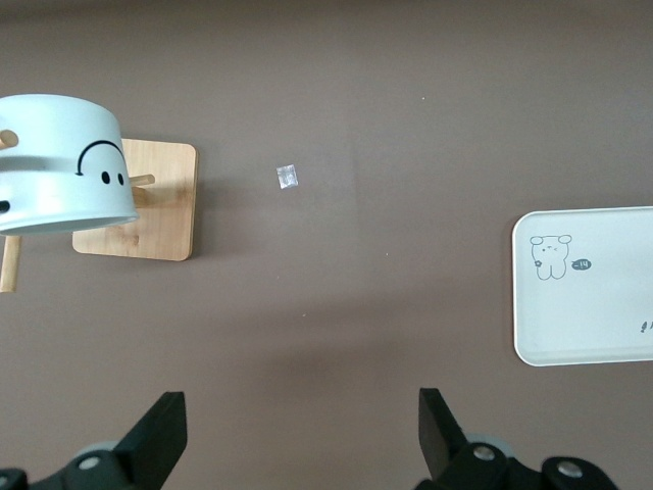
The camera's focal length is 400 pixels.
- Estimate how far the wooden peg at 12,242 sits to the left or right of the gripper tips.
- 244 millimetres left
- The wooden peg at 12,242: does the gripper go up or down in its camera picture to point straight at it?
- Up
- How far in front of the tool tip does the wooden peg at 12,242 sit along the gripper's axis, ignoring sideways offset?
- 155 millimetres
